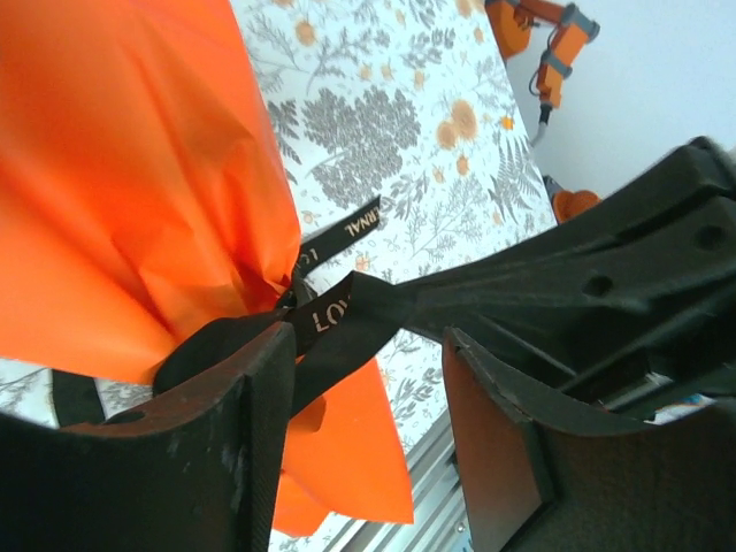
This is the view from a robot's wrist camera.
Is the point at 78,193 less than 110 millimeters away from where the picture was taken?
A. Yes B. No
B. No
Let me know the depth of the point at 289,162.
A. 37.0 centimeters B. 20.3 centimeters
A. 37.0 centimeters
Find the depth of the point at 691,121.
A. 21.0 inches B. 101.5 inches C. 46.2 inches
A. 21.0 inches
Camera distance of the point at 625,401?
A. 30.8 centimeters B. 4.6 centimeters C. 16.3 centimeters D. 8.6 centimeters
C. 16.3 centimeters
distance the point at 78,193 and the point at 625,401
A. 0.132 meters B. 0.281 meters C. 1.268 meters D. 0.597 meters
B. 0.281 meters
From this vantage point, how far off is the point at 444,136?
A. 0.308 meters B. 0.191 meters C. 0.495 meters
C. 0.495 meters
